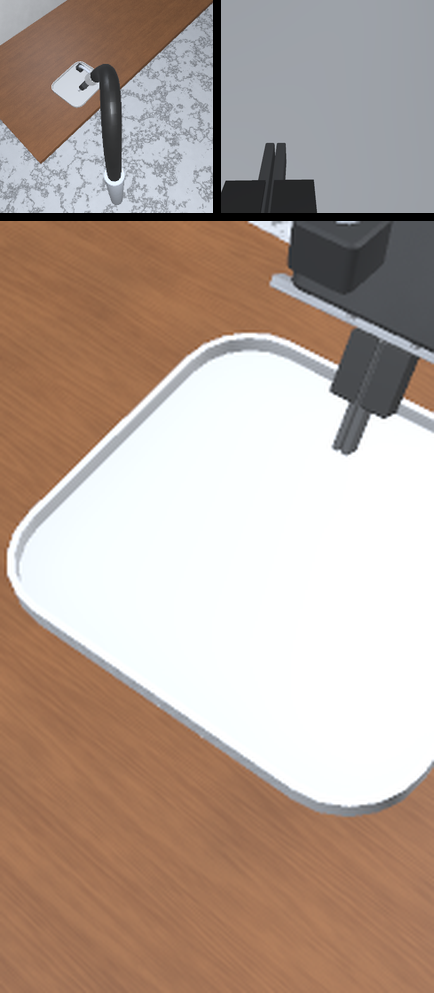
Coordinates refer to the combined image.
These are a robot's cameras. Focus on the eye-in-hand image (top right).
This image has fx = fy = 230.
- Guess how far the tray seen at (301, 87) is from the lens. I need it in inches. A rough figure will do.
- roughly 6in
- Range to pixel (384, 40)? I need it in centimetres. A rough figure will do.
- roughly 17cm
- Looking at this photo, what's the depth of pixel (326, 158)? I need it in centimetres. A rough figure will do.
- roughly 15cm
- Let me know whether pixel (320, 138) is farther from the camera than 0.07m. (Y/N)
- Y
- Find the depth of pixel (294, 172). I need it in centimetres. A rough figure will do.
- roughly 14cm
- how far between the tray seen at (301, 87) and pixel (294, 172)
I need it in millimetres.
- roughly 54mm
